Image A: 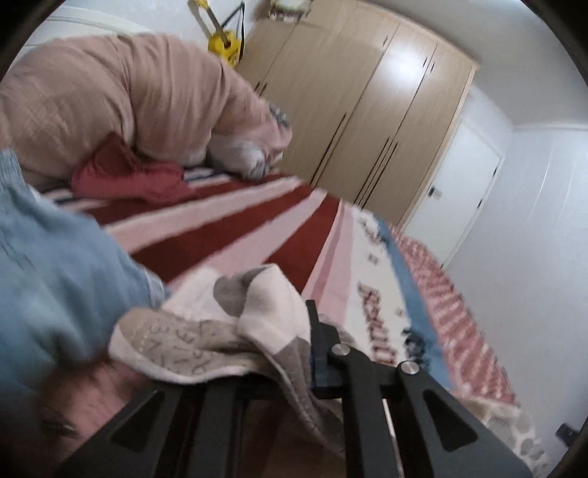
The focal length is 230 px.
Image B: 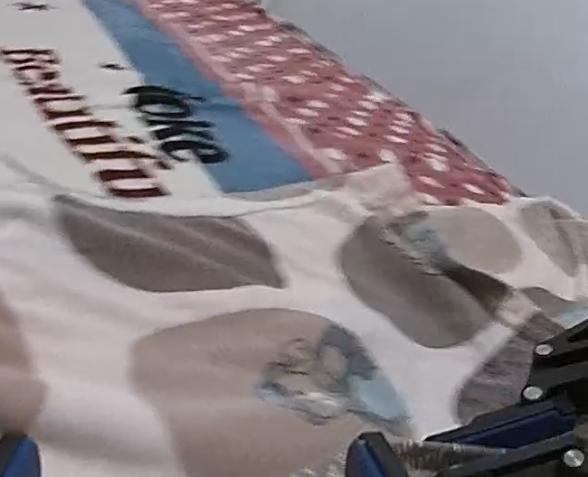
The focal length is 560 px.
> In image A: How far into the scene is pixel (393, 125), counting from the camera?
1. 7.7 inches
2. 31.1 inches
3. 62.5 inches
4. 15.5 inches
3
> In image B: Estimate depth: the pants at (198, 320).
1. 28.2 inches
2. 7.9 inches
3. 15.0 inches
2
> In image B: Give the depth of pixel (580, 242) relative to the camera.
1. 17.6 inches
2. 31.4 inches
1
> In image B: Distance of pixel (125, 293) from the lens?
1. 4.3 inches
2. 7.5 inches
2
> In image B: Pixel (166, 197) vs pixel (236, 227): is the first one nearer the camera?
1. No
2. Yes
1
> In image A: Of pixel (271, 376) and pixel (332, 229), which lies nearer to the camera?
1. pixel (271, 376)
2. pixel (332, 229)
1
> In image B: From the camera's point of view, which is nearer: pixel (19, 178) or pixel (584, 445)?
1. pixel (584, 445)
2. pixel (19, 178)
1
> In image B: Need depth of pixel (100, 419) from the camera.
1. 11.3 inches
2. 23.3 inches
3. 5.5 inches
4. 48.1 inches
3
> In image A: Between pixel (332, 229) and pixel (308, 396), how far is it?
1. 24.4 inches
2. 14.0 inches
1
